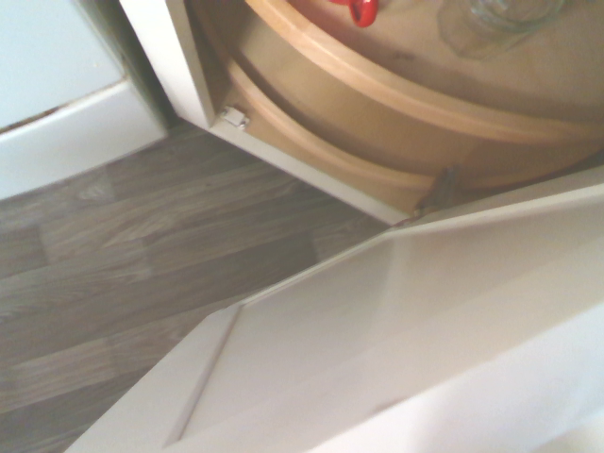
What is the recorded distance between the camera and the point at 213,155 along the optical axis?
90.0 cm

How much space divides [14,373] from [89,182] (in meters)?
0.31

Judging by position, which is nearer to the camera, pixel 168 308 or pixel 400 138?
pixel 400 138

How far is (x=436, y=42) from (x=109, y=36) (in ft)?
0.99

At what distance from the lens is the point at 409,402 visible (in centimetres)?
12.6

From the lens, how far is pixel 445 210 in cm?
65.2

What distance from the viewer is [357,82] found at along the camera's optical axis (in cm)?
46.8

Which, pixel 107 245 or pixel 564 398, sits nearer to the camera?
pixel 564 398

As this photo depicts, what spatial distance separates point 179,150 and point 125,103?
25.3 centimetres

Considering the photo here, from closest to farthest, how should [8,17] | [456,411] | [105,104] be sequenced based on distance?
[456,411], [8,17], [105,104]

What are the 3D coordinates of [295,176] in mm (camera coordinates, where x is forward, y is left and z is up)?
(833, 11, 67)

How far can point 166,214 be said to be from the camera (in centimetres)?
89.3

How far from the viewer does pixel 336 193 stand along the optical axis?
33.04 inches

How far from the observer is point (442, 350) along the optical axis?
5.86 inches

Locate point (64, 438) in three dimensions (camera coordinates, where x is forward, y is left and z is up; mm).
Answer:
(866, 358, -325)

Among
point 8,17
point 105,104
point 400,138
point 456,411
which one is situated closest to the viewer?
point 456,411

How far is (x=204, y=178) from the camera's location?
0.90m

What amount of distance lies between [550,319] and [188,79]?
536 mm

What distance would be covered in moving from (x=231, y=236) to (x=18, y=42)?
1.568 feet

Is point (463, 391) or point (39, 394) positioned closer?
point (463, 391)

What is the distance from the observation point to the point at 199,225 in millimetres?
897

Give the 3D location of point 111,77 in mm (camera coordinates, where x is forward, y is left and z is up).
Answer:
(585, 194, 146)

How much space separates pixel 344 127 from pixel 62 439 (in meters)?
0.62
